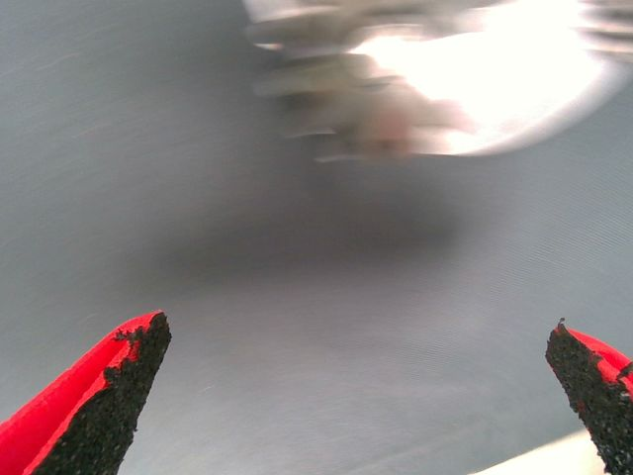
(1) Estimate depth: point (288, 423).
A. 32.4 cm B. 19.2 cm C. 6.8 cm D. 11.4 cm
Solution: B. 19.2 cm
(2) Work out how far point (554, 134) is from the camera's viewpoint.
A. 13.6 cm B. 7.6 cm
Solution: A. 13.6 cm
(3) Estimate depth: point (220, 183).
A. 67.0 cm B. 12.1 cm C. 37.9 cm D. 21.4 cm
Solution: B. 12.1 cm
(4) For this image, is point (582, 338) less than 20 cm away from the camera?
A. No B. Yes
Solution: B. Yes
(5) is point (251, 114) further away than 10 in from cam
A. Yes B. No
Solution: B. No
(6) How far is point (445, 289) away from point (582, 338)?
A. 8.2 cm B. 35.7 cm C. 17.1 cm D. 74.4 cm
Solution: A. 8.2 cm
